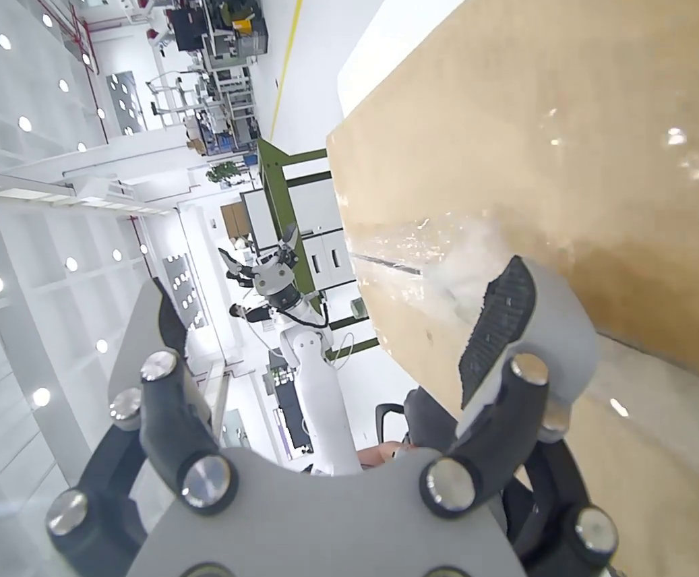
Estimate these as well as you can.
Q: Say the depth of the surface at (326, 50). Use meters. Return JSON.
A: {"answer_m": 2.13}
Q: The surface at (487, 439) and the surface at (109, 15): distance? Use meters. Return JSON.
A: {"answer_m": 7.72}
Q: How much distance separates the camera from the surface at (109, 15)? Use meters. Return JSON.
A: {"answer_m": 4.62}
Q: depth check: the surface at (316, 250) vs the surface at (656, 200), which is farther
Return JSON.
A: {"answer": "surface at (316, 250)"}
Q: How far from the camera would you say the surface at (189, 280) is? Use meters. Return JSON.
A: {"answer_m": 6.48}
